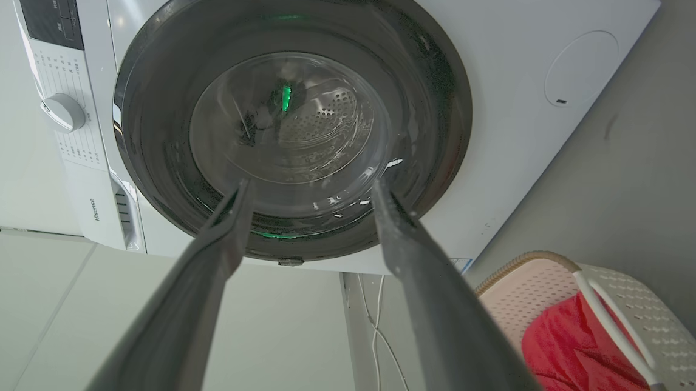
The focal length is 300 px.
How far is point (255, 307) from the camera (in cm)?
132.3
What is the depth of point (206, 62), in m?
0.354
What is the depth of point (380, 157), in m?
0.480
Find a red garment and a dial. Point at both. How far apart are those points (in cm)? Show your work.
Red garment: pixel (575, 359), depth: about 38.6 cm
Dial: pixel (65, 116), depth: about 42.5 cm
Difference across the image: about 78.6 cm
Depth difference = 42.5 - 38.6 = 3.9 cm
Total distance = sqrt(difference across the image^2 + depth difference^2) = sqrt(78.6^2 + 3.9^2) = 78.7 cm
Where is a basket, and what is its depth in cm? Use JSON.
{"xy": [540, 279], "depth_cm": 42.7}
